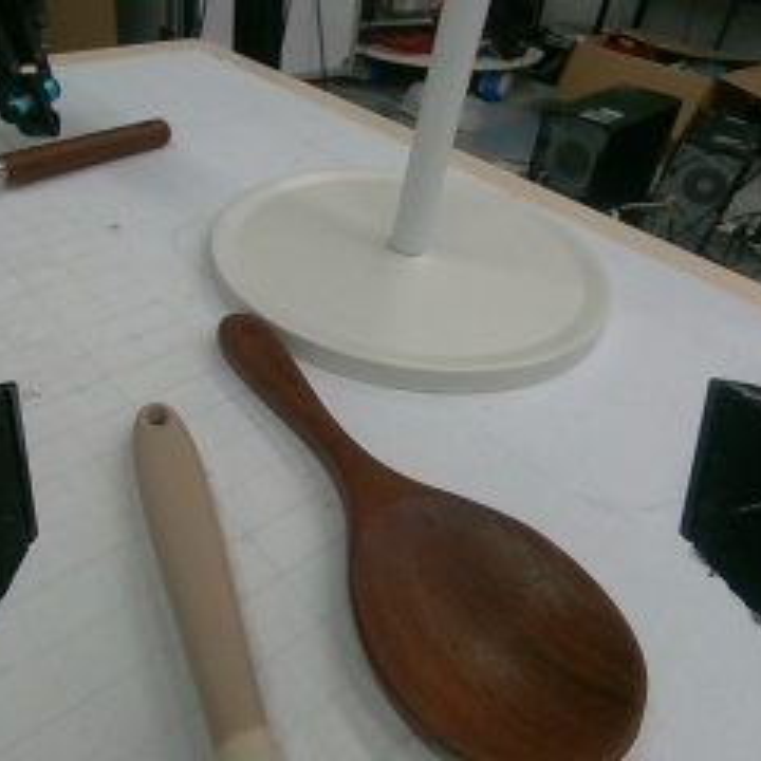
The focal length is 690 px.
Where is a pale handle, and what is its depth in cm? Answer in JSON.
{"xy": [195, 572], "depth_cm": 19.8}
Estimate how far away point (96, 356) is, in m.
0.296
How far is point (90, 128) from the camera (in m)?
0.503
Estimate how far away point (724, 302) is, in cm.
36.4
